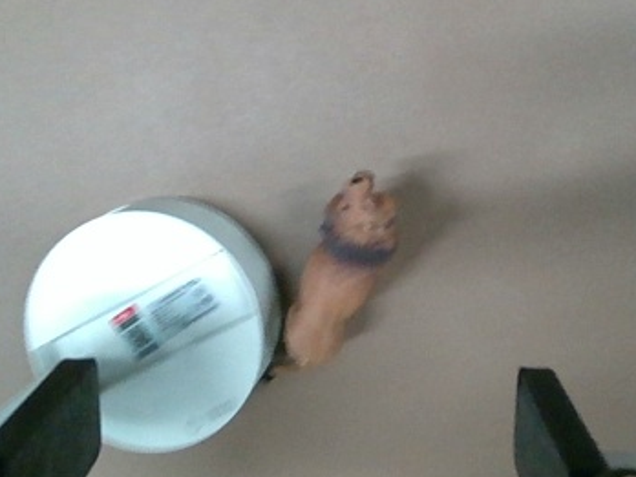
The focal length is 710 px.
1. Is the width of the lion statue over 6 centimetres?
no
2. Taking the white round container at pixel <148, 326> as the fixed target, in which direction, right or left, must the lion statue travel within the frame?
left
